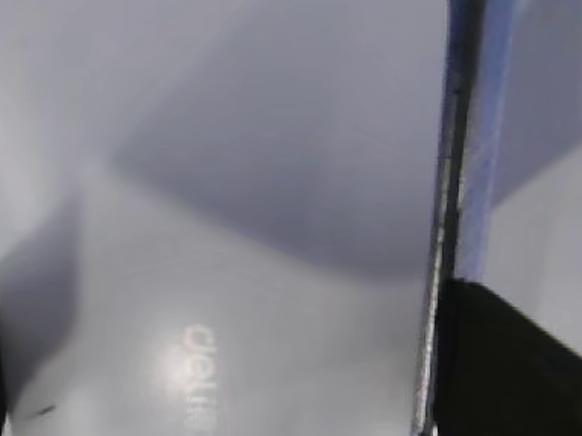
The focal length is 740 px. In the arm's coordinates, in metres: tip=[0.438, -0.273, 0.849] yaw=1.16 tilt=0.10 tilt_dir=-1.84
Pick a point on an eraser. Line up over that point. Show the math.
Eraser: pixel (213, 234)
Where the gripper would land: (216, 330)
Error right in the picture ≈ 0.000 m
Error up in the picture ≈ 0.024 m
Picture right, in the arm's axes = (cos(yaw), sin(yaw)) = (cos(1.16), sin(1.16)) = (0.399, 0.917)
Picture up, in the arm's axes = (-sin(yaw), cos(yaw)) = (-0.917, 0.399)
Move = error right * picture right + error up * picture up = 0.000 * (0.399, 0.917) + 0.024 * (-0.917, 0.399) = (-0.022, 0.010) m
Goal = tip + move = (0.438, -0.273) + (-0.022, 0.010) = (0.416, -0.263) m
Length of the move = sqrt((-0.022)^2 + 0.010^2) = 0.024 m
Lined up already (within 0.02 m)? 0.024 >= 0.02, so no
